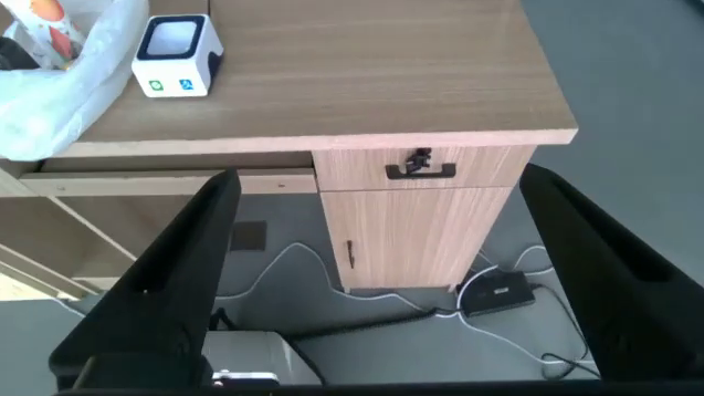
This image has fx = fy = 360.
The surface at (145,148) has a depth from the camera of 50.2 centimetres.
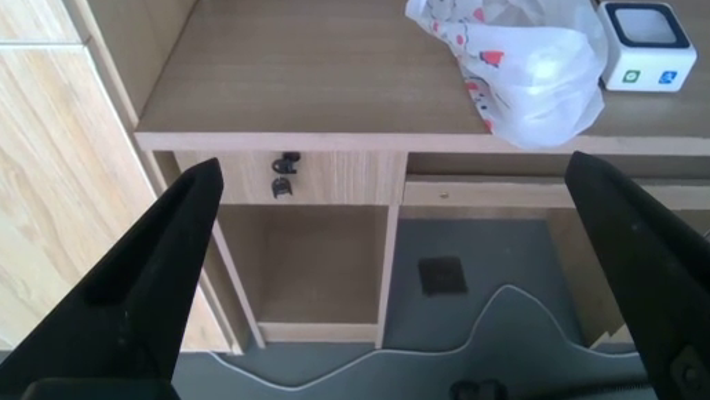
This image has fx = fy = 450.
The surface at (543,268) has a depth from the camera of 117.0 centimetres.
